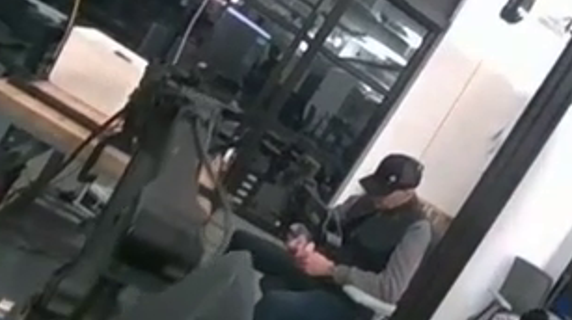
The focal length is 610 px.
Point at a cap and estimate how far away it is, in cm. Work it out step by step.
Position in the image: (394, 177)
Opposite edges: (359, 182), (422, 166)
Size in the image = sqrt((422 - 359)**2 + (182 - 166)**2) = 65 px
True size ~ 29.6 cm
Depth = focal length * true size / size in the image = 610 * 29.6 / 65 = 277.8 cm
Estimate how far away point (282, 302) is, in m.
2.447
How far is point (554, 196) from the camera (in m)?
4.649
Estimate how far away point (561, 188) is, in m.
4.643
